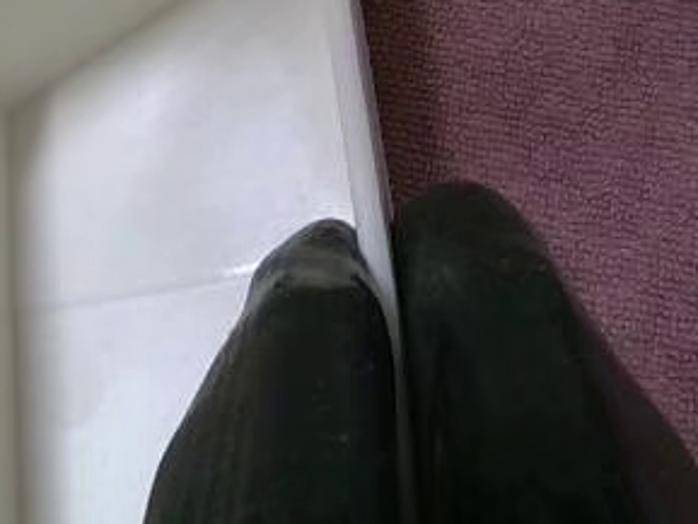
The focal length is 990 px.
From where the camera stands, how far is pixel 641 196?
0.382ft

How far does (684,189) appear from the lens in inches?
4.55

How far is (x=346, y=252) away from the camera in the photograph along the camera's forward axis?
0.09m

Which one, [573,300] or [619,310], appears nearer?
[573,300]

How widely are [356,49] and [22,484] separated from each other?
0.07 m

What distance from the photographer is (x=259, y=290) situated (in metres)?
0.09

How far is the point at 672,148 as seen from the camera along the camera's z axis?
11.7cm

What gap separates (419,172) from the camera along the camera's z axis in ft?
0.40

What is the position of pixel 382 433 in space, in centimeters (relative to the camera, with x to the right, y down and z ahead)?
(0.2, 1.2, 6.8)

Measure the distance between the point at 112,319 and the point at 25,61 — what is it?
0.04 meters

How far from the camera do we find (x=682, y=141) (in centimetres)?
11.7

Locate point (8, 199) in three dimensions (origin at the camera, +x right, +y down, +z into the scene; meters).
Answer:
(-0.051, -0.009, 0.144)

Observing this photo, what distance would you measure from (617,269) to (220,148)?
0.06m

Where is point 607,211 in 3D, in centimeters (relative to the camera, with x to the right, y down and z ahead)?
(3.1, -0.6, 11.7)

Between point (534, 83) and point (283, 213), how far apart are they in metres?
0.04

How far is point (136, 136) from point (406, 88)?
0.04 meters

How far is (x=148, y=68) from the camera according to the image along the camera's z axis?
0.14 metres

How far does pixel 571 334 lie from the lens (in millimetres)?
70
